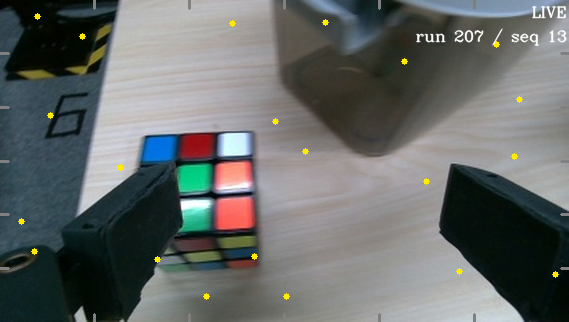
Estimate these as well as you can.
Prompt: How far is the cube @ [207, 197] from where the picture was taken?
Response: about 132 mm

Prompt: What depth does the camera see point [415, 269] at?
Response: about 172 mm

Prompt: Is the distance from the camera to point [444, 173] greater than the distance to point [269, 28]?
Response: no

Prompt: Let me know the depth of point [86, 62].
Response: about 1204 mm

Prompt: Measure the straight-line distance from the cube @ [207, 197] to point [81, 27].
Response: about 1639 mm

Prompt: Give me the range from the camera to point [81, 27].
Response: about 1338 mm

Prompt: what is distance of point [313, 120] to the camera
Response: about 234 mm

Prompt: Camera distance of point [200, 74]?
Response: about 260 mm

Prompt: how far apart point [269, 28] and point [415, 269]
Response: about 257 mm

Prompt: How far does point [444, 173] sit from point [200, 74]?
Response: about 215 mm

